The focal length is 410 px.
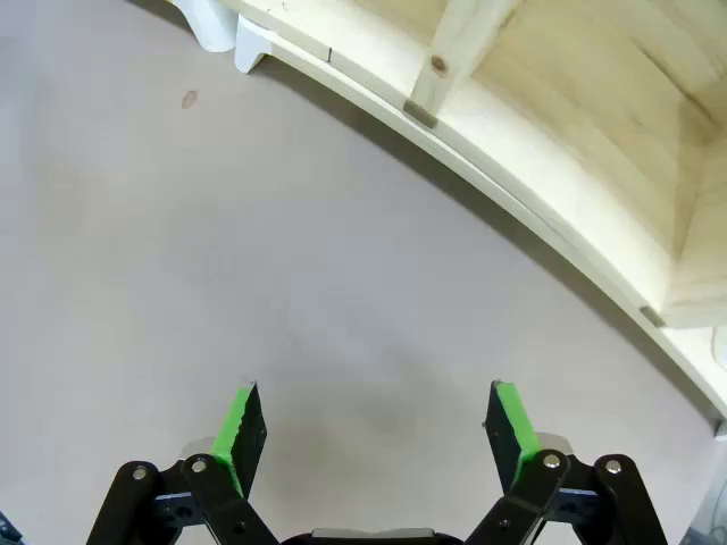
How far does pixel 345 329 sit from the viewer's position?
0.251 meters

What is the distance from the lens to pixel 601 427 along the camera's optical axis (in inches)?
10.33

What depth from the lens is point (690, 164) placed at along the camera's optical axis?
22.8 cm

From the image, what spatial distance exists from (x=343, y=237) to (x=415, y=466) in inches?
6.05

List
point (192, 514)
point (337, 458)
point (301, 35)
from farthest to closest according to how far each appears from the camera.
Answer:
point (337, 458), point (301, 35), point (192, 514)

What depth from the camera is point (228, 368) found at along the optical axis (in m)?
0.238

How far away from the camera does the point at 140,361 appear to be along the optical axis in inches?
9.09

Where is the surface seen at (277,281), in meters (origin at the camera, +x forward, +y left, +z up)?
(0.250, 0.053, 0.001)

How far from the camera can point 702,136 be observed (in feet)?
0.762

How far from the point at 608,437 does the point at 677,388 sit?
0.303 feet

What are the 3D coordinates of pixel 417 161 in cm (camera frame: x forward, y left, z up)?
(27.3, -3.7, 8.3)

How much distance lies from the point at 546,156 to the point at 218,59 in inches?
9.62

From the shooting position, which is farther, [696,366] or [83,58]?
[83,58]

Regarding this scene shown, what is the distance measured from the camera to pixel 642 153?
0.730 feet

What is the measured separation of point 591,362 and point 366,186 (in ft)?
0.681

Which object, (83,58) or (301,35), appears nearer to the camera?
(301,35)

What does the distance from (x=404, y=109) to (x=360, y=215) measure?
0.076m

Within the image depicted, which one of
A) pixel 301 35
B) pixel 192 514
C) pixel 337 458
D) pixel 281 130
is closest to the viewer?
pixel 192 514

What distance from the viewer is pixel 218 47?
266mm

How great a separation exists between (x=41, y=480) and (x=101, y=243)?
0.600 ft

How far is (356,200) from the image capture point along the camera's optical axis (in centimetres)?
26.4

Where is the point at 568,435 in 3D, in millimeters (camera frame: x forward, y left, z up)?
(258, -149, -112)
